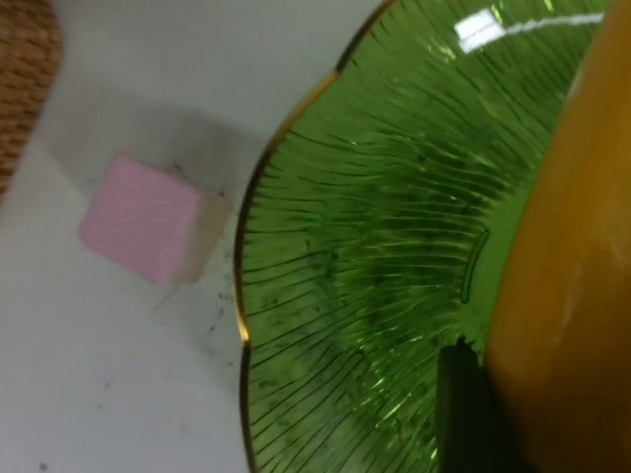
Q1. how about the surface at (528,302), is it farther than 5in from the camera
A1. no

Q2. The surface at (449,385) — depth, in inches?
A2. The camera sees the surface at (449,385) at a depth of 3.7in.

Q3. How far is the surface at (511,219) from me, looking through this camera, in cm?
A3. The distance between the lens and the surface at (511,219) is 21.3cm.

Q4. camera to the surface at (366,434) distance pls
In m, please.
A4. The surface at (366,434) is at a depth of 0.207m.

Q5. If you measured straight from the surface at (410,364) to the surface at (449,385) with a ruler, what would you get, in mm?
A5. Straight-line distance, the surface at (410,364) to the surface at (449,385): 122mm.

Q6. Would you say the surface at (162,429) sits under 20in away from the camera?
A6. yes

